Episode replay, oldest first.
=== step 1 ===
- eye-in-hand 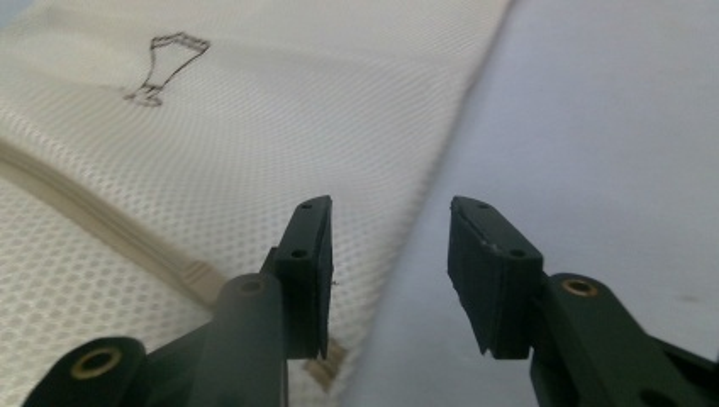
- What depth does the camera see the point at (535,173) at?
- 16.4 cm
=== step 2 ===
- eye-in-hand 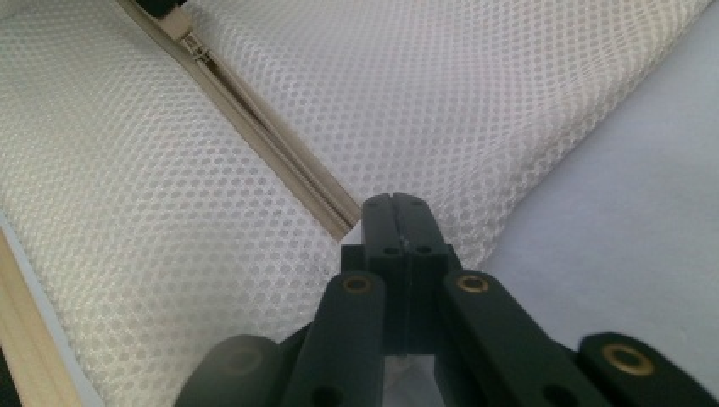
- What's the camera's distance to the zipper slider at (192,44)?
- 16.1 cm
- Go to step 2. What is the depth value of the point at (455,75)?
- 14.1 cm
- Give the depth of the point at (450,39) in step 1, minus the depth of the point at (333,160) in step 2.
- 12.3 cm
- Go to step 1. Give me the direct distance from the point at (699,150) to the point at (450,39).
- 14.4 cm
